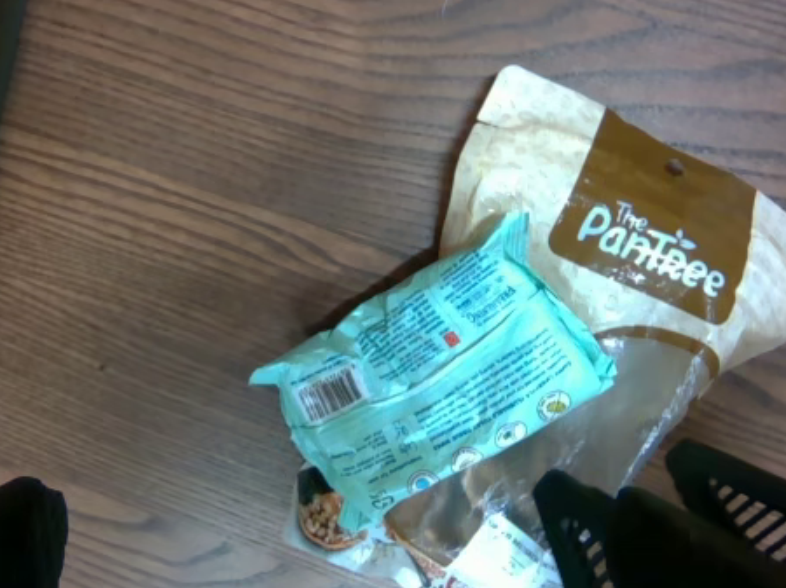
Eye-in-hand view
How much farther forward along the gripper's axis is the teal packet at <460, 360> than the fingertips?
0.114m forward.
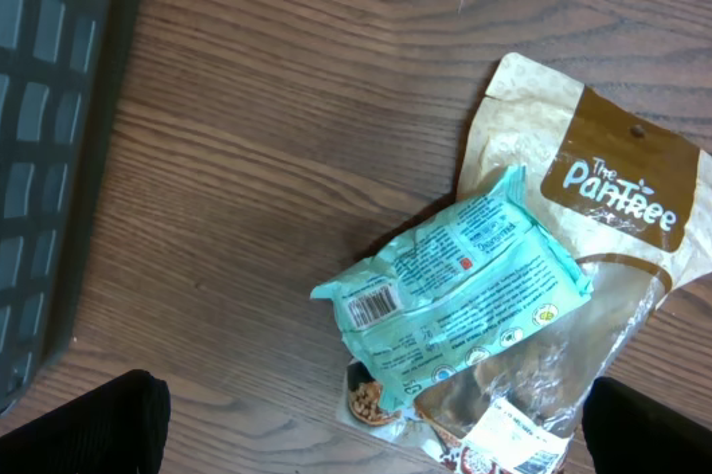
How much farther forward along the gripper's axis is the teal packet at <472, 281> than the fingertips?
0.114m forward.
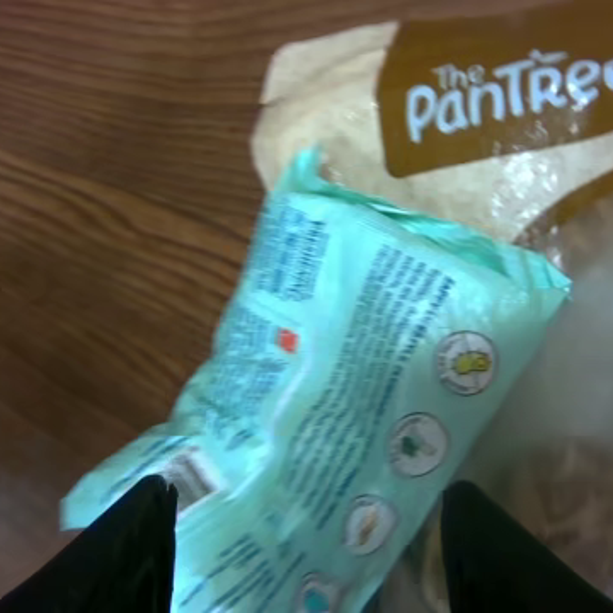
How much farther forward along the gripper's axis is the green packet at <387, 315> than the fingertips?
0.034m forward.
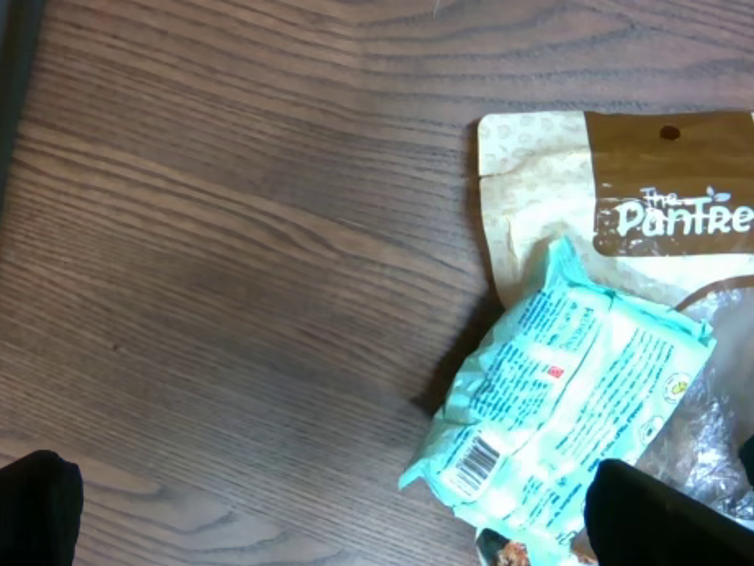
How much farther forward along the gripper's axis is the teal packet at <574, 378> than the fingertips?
0.104m forward.
